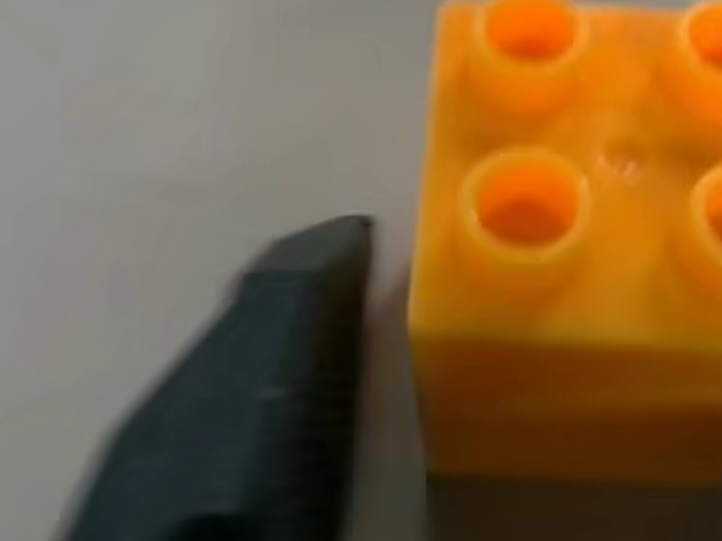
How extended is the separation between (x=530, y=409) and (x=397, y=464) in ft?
0.05

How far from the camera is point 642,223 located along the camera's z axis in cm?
7.0

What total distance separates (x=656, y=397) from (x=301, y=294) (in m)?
0.03

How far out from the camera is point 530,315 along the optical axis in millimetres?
67

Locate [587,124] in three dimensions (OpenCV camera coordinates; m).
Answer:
(0.019, -0.012, 0.074)

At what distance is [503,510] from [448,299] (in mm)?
26

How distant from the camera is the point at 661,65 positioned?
0.247 feet

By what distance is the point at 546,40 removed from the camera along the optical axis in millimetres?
77

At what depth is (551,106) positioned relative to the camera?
7.4 centimetres

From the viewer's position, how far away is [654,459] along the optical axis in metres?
0.08

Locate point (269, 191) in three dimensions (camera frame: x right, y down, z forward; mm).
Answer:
(-10, -9, 102)

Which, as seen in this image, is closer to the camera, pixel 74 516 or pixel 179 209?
pixel 74 516

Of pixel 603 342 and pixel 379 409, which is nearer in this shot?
pixel 603 342

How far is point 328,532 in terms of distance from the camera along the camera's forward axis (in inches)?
3.20

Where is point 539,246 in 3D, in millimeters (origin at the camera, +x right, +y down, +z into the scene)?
(13, -2, 65)

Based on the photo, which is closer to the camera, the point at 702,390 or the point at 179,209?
the point at 702,390

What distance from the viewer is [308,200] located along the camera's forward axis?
3.97 inches

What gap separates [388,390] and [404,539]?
1.4cm

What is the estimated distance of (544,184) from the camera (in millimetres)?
68
